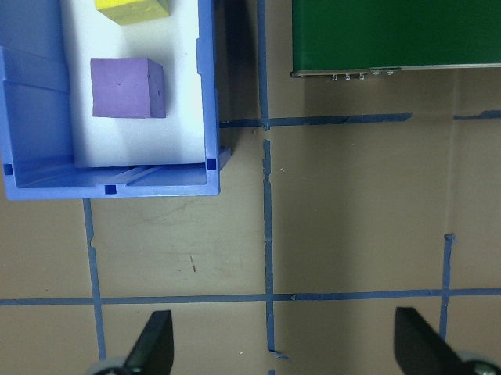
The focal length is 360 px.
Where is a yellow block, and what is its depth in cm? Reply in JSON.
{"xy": [126, 12], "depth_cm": 37.5}
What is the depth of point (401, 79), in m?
0.443
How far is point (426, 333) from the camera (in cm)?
12.0
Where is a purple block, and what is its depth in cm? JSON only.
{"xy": [127, 85], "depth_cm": 36.7}
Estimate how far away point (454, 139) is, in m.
0.454
